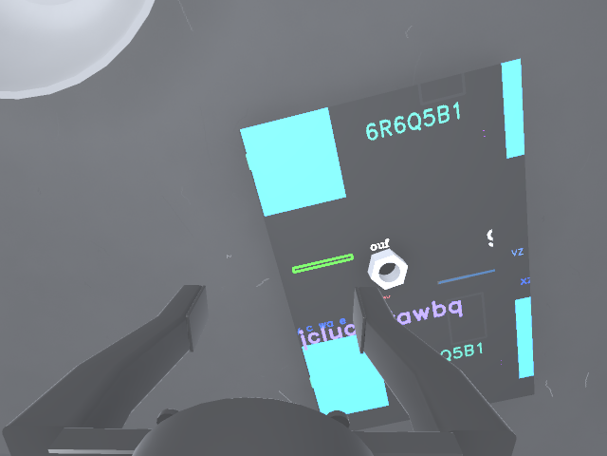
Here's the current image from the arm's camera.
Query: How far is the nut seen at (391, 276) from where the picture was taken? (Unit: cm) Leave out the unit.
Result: 20.3
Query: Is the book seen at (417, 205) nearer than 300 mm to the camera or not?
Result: yes
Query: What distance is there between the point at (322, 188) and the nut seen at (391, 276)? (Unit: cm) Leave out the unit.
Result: 6.7
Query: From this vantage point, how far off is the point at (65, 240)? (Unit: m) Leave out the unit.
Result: 0.212
